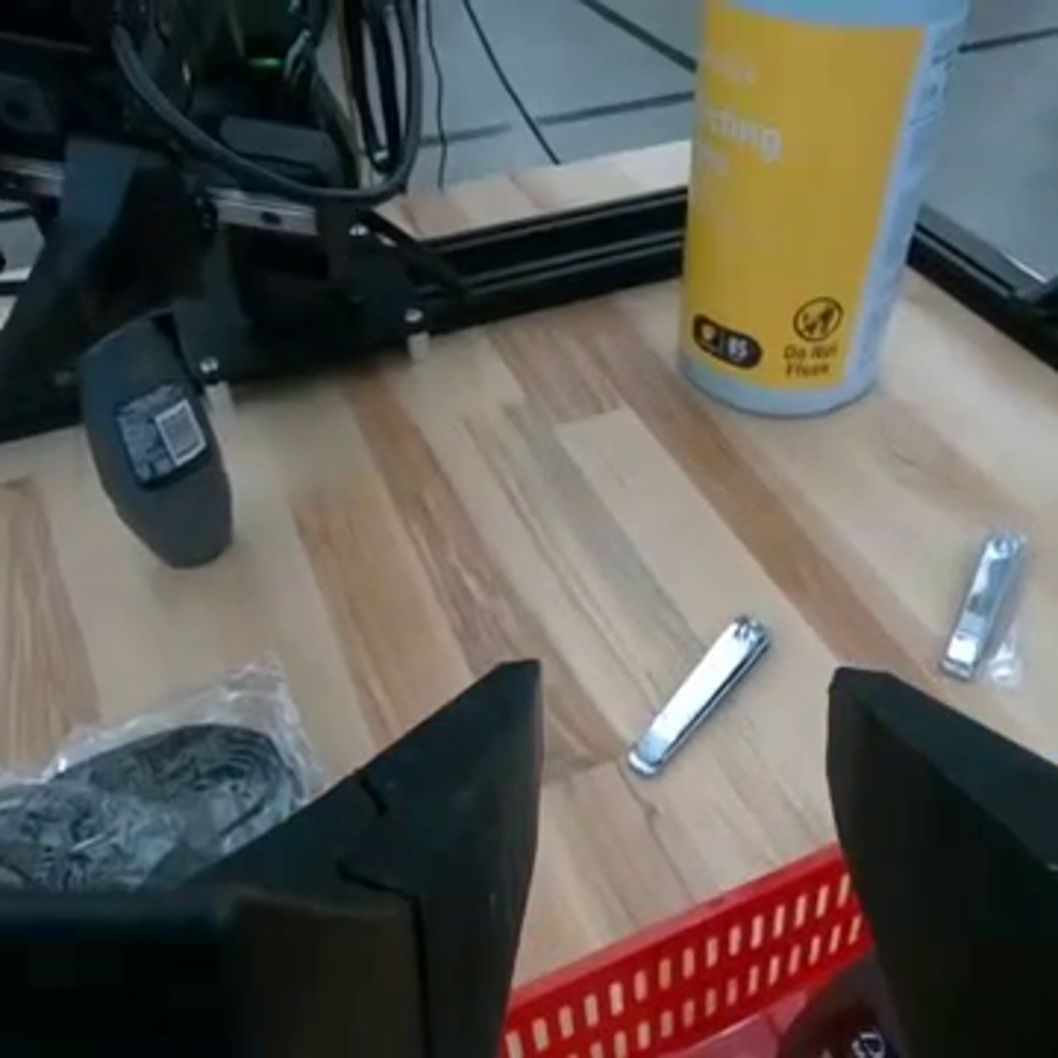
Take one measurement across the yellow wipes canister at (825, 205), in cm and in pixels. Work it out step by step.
True span ≈ 10.2 cm
Edges: (688, 196), (916, 211)
Span in pixels = √((916 - 688)² + (211 - 196)²) = 228 px
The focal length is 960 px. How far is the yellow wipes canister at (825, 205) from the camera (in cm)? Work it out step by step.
Distance from the camera = focal length · true span / span in pixels = 960 · 10.2 / 228 = 42.9 cm
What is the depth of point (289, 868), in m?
0.061
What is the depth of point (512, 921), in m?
0.091
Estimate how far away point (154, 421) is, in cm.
34.5
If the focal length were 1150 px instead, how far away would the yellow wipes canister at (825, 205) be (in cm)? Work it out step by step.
Distance from the camera = focal length · true span / span in pixels = 1150 · 10.2 / 228 = 51.4 cm
